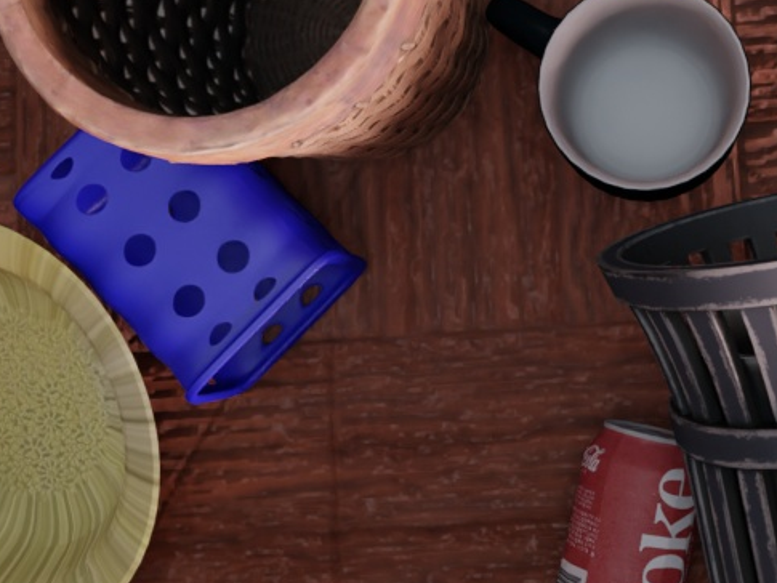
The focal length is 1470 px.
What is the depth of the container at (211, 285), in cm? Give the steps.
Edge pixels: (76, 132), (291, 347)
Physical span ~ 13.0 cm
Span in the image = sqrt((291 - 76)**2 + (347 - 132)**2) = 304 px
Distance = focal length * physical span / span in the image = 1470 * 13.0 / 304 = 62.9 cm
